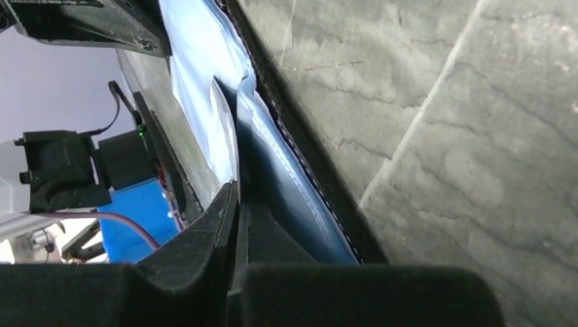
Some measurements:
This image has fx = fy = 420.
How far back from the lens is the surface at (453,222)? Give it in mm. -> 70 mm
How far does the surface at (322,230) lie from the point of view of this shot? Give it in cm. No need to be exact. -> 10 cm
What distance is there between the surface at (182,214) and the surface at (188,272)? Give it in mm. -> 401 mm
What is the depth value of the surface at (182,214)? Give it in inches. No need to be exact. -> 18 in
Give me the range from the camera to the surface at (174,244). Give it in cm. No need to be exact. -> 9 cm
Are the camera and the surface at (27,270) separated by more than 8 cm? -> no
